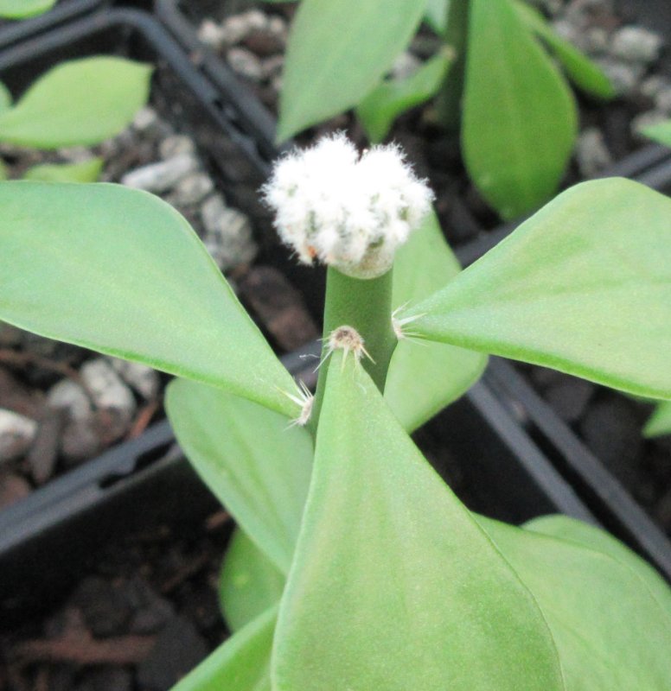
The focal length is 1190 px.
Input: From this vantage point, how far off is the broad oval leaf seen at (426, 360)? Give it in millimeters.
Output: Approximately 183 millimeters
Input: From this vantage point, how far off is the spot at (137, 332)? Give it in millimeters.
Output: Approximately 140 millimeters
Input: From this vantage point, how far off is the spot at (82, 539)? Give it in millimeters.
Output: Approximately 228 millimeters
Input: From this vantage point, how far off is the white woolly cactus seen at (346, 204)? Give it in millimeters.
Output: Approximately 124 millimeters
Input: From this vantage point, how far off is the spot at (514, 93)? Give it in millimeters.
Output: Approximately 267 millimeters
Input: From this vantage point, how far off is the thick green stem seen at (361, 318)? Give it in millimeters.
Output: Approximately 136 millimeters
